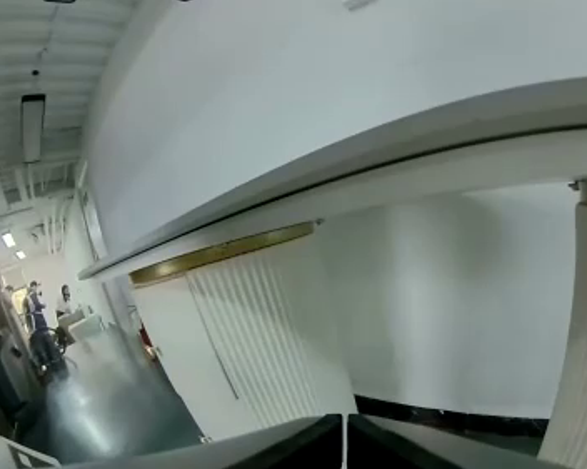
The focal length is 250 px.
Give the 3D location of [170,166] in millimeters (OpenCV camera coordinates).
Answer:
(-614, -352, 1263)

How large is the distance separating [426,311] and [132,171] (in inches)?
73.35

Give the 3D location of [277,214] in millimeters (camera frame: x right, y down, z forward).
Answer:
(-10, -13, 162)

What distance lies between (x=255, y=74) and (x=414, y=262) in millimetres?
795

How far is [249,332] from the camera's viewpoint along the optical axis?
377 millimetres

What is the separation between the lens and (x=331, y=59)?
0.660 m

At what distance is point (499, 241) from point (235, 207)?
56.8cm

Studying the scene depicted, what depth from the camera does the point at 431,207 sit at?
1.800 ft

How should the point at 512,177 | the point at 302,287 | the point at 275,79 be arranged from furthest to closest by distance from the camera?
the point at 275,79
the point at 302,287
the point at 512,177

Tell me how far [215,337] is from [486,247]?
586 mm

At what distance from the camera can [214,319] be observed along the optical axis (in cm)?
36.7

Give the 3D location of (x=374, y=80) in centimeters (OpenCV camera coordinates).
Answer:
(18.8, -40.0, 59.6)

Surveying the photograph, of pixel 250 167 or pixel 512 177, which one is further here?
pixel 250 167

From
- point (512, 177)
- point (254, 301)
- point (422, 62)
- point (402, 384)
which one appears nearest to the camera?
point (512, 177)

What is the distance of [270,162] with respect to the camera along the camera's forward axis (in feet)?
2.787

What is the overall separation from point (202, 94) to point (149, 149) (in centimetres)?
58.2

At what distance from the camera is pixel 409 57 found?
1.745ft

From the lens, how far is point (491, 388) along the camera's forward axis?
1.555 feet

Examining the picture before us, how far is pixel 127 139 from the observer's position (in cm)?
161.0

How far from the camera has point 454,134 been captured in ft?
0.252

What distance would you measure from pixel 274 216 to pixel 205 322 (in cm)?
27.6

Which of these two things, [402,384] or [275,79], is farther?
[275,79]
